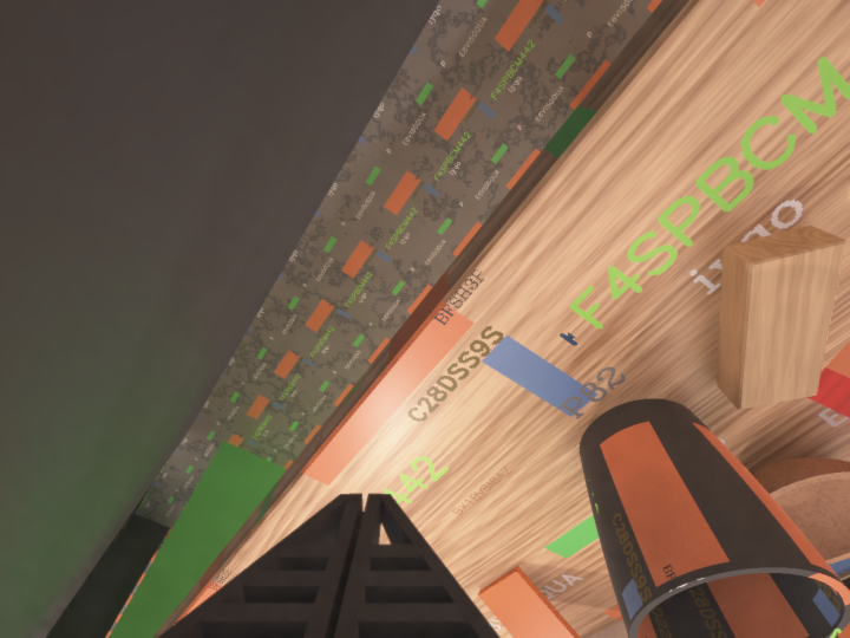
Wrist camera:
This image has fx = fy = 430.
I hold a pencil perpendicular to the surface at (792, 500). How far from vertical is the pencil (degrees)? 1 degree
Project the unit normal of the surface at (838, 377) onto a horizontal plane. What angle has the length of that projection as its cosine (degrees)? 57 degrees
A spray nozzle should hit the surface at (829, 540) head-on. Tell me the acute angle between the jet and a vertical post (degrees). 63 degrees
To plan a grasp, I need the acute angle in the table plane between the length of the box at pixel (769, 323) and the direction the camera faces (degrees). 20 degrees
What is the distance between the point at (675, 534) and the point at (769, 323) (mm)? 91 millimetres
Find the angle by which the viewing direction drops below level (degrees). 60 degrees
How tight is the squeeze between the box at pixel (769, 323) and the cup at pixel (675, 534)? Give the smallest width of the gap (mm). 16 millimetres
